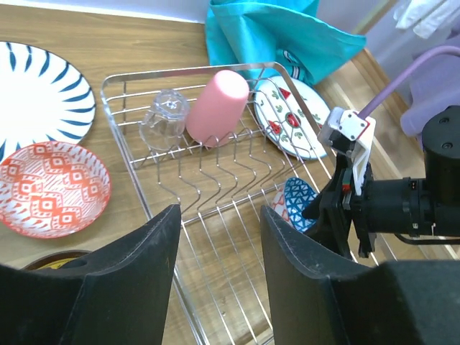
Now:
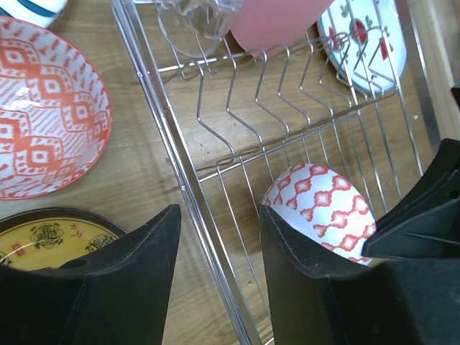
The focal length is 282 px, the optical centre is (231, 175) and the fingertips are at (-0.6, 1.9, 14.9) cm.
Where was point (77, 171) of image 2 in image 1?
[88, 221]
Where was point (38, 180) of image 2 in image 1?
[64, 230]
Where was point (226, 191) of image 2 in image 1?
[190, 241]
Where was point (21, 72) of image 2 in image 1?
[60, 170]
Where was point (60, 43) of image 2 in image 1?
[82, 150]
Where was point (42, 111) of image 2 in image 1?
[70, 191]
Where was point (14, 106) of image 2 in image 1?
[55, 189]
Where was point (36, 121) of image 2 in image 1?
[66, 198]
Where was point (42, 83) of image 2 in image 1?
[71, 175]
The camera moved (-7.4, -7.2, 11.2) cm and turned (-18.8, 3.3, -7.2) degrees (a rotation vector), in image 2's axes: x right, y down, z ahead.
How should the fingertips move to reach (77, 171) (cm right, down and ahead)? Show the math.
Match in image 1: (88, 221)
Lens distortion: small
Without the rotation = (88, 221) rotated by (18.8, -3.3, 7.2) degrees = (66, 108)
Disparity in y = 108 − 171 = -63 px
Pixels from centre = 108 − 175 = -67 px
Depth = (focal length × move down − pixels from centre × move ahead) ÷ disparity = (282 × (-7.2) − (-67) × 11.2) ÷ (-63) = (-2030.4 − (-750.4)) ÷ (-63) = -1280 ÷ (-63) = 20.3 cm
Right of the camera = (x − centre x) × depth ÷ focal length = (77 − 231) × 20.3 ÷ 282 = -11.1 cm
Down from the camera = (y − centre y) × depth ÷ focal length = (171 − 175) × 20.3 ÷ 282 = -0.3 cm
Offset = (right, down, depth) − fingertips = (-11.1, -0.3, 20.3) − (-0.6, 1.9, 14.9) = (-10.5, -2.2, 5.4) cm
Between the fingers? no
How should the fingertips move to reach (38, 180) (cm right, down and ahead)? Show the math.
Match in image 1: (64, 230)
Lens distortion: small
Without the rotation = (64, 230) rotated by (18.8, -3.3, 7.2) degrees = (41, 114)
Disparity in y = 114 − 180 = -66 px
Pixels from centre = 114 − 175 = -61 px
Depth = (focal length × move down − pixels from centre × move ahead) ÷ disparity = (282 × (-7.2) − (-61) × 11.2) ÷ (-66) = (-2030.4 − (-683.2)) ÷ (-66) = -1347.2 ÷ (-66) = 20.4 cm
Right of the camera ≈ -14.1 cm
Down from the camera ≈ 0.4 cm
Offset = (right, down, depth) − fingertips = (-14.1, 0.4, 20.4) − (-0.6, 1.9, 14.9) = (-13.5, -1.5, 5.5) cm
Between the fingers? no
